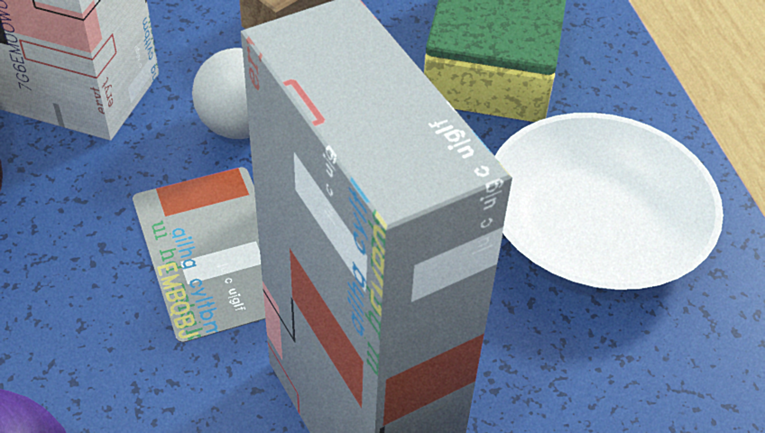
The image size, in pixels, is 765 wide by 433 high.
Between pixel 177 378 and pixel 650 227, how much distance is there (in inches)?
8.57

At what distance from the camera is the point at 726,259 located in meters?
0.479

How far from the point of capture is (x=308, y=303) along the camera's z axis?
0.347 metres

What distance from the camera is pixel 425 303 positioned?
29.3 centimetres

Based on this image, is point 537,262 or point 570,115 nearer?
point 537,262

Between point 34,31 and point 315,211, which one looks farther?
point 34,31

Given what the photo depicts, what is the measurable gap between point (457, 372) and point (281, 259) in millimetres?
70

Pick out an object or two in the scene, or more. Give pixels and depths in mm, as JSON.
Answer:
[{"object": "card", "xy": [205, 252], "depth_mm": 471}]

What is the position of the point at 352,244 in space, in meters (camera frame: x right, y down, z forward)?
(-0.008, 0.007, 0.285)

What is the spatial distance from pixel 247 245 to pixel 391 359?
181mm

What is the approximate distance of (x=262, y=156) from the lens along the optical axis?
0.332 m

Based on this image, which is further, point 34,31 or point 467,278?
point 34,31

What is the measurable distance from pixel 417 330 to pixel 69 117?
274mm

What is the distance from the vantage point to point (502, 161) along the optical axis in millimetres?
488

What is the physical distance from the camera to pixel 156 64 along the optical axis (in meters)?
0.539

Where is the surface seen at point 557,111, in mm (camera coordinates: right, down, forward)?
(87, -52, 537)

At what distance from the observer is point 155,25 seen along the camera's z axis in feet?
1.870

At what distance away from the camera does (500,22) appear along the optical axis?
0.521 metres
